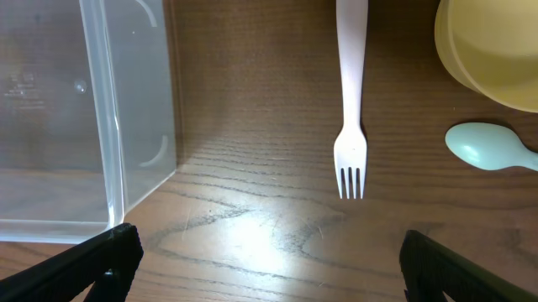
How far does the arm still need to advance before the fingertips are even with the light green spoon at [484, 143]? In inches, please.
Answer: 4.4 inches or so.
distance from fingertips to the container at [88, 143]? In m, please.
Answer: 0.233 metres from the fingertips.
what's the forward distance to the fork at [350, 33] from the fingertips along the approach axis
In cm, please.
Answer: 14.4 centimetres along the approach axis.
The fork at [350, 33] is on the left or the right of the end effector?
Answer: Right for the fork at [350, 33].
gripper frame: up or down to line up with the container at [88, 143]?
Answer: It's down in the gripper's frame.
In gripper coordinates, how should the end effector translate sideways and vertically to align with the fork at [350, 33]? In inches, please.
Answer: It's 2.4 inches to the right and 2.6 inches up in the gripper's frame.
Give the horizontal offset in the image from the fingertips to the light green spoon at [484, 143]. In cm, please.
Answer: About 15.9 centimetres to the right.
